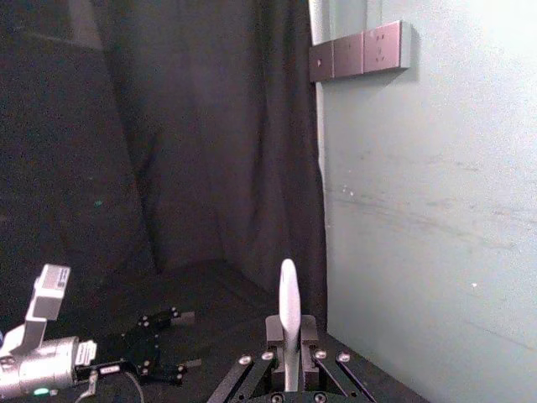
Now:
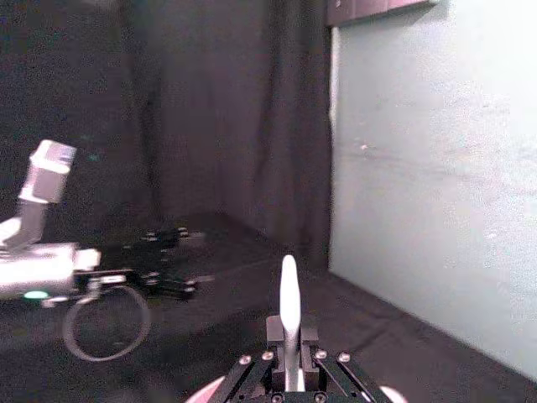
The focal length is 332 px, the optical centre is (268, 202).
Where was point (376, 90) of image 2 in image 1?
[359, 142]
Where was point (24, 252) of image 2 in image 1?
[29, 353]
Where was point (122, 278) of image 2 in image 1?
[118, 368]
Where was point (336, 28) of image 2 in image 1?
[319, 83]
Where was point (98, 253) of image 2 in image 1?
[95, 345]
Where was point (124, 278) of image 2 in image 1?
[120, 368]
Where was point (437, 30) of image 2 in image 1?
[410, 91]
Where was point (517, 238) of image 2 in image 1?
[498, 288]
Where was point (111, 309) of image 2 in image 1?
[113, 381]
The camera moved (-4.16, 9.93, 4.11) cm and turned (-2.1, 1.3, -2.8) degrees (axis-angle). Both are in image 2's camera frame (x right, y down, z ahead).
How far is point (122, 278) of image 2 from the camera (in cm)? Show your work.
In image 1: (118, 368)
Lens distortion: small
Without the rotation = (118, 368) rotated by (2.1, -1.3, 2.8) degrees = (104, 347)
Parallax in y = 347 - 278 = 69 px
Pixels from centre = 347 - 202 = 145 px
Depth = (focal length × move down - pixels from centre × move ahead) / parallax = (332 × 9.93 - 145 × 4.11) / 69 = (3296.76 - 595.95) / 69 = 2700.81 / 69 = 39.1 cm
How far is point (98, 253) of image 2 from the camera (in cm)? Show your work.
In image 1: (95, 345)
Lens distortion: small
Without the rotation = (95, 345) rotated by (2.1, -1.3, 2.8) degrees = (81, 324)
Parallax in y = 324 - 253 = 71 px
Pixels from centre = 324 - 202 = 122 px
Depth = (focal length × move down - pixels from centre × move ahead) / parallax = (332 × 9.93 - 122 × 4.11) / 71 = (3296.76 - 501.42) / 71 = 2795.34 / 71 = 39.4 cm
